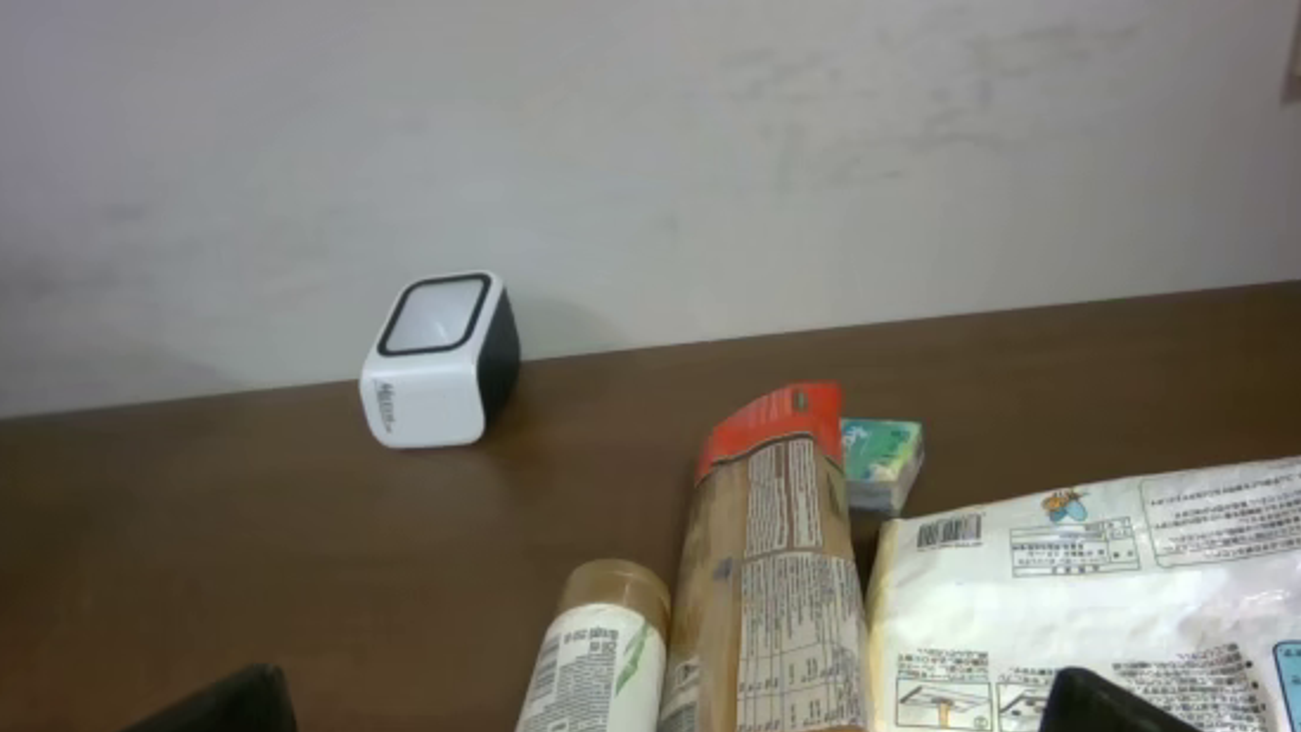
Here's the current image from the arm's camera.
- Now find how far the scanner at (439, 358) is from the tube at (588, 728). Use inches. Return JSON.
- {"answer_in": 13.3}
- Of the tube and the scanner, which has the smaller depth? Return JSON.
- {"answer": "tube"}
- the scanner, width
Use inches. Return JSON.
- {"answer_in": 4.7}
